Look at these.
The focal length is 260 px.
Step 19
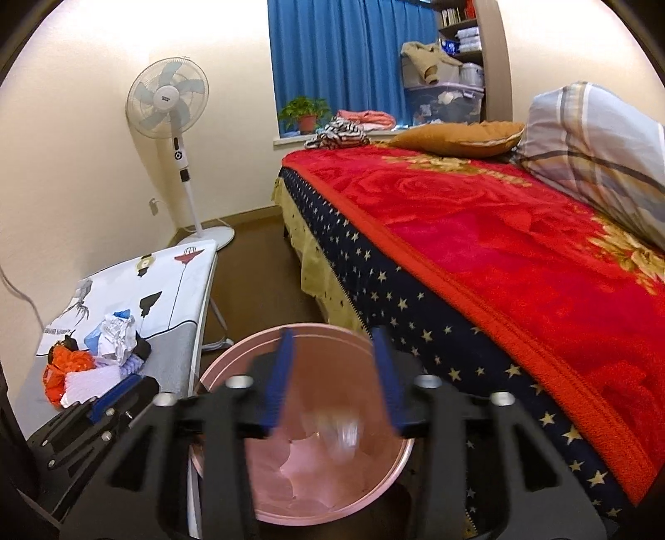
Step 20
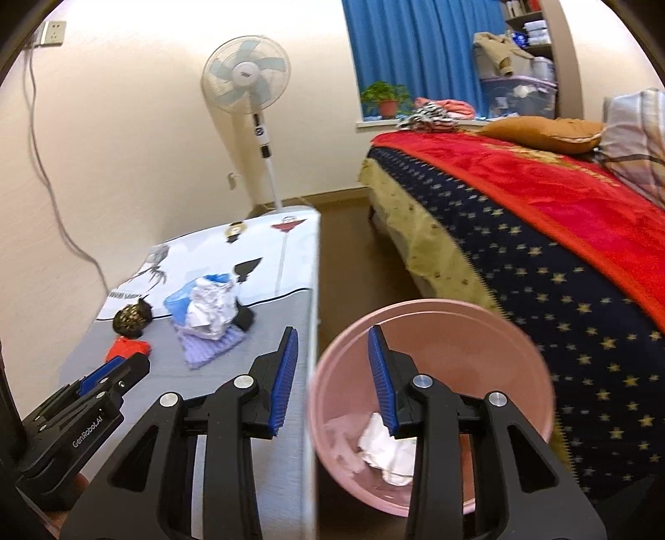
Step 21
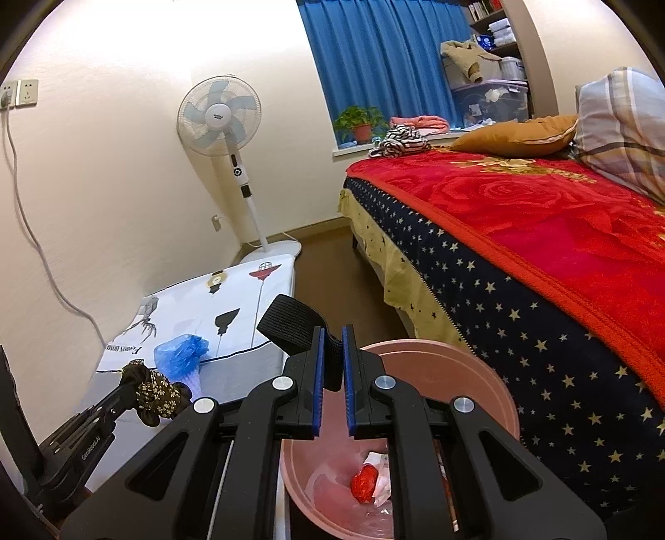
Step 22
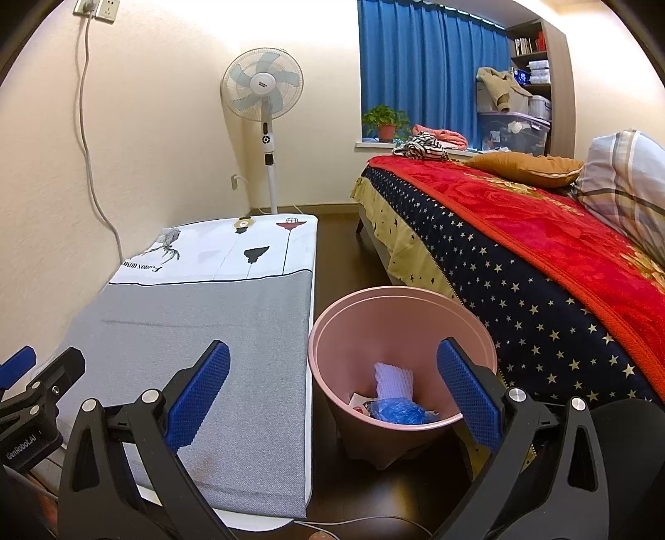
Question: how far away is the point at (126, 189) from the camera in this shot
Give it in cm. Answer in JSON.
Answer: {"estimate_cm": 47.3}

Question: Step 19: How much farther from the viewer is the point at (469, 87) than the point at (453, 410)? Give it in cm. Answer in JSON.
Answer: {"estimate_cm": 146.3}

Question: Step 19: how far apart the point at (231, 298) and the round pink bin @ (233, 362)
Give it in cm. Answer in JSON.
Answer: {"estimate_cm": 73.7}

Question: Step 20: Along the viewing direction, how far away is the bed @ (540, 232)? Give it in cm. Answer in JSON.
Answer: {"estimate_cm": 19.0}

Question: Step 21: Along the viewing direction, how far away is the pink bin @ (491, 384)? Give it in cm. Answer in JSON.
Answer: {"estimate_cm": 22.4}

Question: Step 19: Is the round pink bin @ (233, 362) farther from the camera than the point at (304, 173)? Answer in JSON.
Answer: {"estimate": false}

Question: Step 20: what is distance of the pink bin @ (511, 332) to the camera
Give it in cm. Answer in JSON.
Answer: {"estimate_cm": 23.7}

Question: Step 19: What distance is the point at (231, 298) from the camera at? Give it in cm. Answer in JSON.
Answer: {"estimate_cm": 98.6}

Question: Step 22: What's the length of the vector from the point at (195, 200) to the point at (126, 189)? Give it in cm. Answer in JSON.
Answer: {"estimate_cm": 43.2}

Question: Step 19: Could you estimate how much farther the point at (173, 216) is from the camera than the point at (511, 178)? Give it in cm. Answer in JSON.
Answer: {"estimate_cm": 92.7}

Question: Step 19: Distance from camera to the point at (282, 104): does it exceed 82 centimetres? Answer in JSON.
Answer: {"estimate": true}

